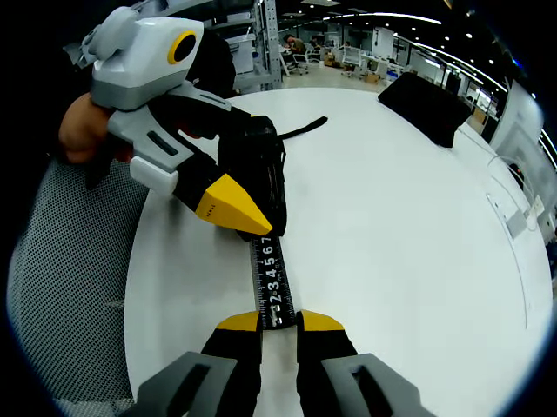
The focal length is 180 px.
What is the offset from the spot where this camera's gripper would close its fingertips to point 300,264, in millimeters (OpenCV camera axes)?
(13, -25, 23)

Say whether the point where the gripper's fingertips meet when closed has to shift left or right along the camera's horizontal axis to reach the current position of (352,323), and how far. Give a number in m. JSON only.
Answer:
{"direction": "right", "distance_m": 0.052}

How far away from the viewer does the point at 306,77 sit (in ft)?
8.507

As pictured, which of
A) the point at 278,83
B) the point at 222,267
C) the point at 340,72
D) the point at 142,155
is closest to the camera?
the point at 142,155

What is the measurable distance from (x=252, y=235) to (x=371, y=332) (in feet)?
0.410

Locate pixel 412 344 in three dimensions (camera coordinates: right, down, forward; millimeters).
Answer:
(112, 105, 97)

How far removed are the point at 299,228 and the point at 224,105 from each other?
0.152 metres

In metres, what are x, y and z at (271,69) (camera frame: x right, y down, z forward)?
(-0.040, -0.820, 0.753)

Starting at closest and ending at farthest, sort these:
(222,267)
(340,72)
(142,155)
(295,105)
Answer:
(142,155) < (222,267) < (295,105) < (340,72)

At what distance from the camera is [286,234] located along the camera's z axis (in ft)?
0.538

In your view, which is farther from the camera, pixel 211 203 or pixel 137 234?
pixel 137 234

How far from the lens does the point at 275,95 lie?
377mm

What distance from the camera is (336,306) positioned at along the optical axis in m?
0.127

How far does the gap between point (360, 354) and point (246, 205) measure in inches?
5.44

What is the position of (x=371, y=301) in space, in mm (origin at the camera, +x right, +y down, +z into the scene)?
(74, 66, 125)

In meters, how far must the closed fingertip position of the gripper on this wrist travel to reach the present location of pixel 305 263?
0.038

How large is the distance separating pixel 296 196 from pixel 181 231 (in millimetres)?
126

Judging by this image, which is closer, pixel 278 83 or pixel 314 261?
pixel 314 261

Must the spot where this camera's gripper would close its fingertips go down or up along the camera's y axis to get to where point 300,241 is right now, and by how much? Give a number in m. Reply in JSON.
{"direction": "up", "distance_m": 0.042}

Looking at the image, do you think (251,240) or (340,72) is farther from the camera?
(340,72)

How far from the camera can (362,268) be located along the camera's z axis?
0.463 feet

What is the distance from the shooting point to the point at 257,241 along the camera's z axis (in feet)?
0.484

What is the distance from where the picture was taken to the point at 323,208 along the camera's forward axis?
0.176 m

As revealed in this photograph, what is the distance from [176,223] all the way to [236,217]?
0.365ft

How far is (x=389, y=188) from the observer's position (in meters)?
0.185

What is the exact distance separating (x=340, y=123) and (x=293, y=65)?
4.361 meters

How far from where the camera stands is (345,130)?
25.1 cm
